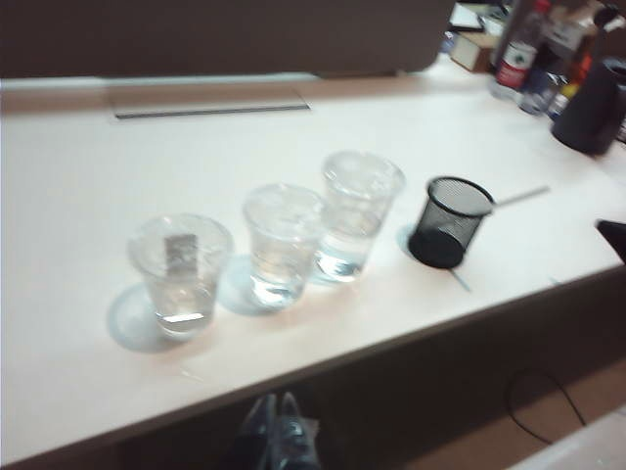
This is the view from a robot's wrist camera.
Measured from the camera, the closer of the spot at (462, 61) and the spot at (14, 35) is the spot at (14, 35).
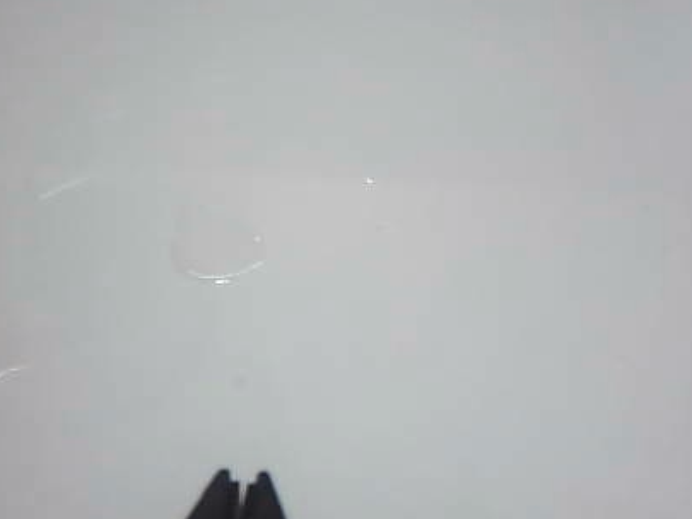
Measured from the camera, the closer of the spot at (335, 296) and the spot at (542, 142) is the spot at (335, 296).
